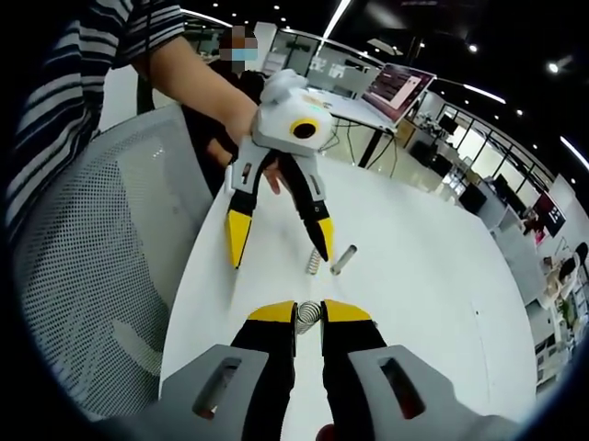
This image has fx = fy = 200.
Say the depth of the spring located at [309, 311]. (Unit: m) Return JSON. Answer: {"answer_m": 0.116}
What's the distance to the point at [358, 204] from the camera position? (Unit: m) Return JSON. Answer: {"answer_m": 0.430}
Pick the nearer of the point at [347, 322] and the point at [395, 294]. Return JSON. Answer: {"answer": "point at [347, 322]"}
How far away does the point at [445, 267] sit from the point where this was shot? (Unit: m) Return JSON. Answer: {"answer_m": 0.365}
What is the depth separation between the point at [223, 243] and the point at [392, 271], the farther of the two? (Unit: m) Return JSON. Answer: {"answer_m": 0.055}
